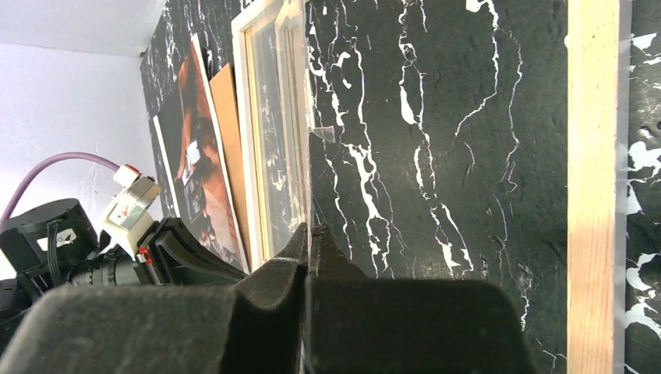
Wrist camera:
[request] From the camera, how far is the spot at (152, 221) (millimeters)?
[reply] 359 millimeters.
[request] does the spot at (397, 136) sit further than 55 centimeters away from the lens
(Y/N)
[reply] N.
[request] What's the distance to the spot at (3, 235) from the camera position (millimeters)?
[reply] That's 310 millimeters.
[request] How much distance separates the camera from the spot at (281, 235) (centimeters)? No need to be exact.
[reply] Around 38 centimeters.
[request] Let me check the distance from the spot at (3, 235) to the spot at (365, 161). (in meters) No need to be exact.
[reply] Roughly 0.34 meters in a straight line.
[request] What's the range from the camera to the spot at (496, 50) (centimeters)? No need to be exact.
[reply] I'd say 18 centimeters.
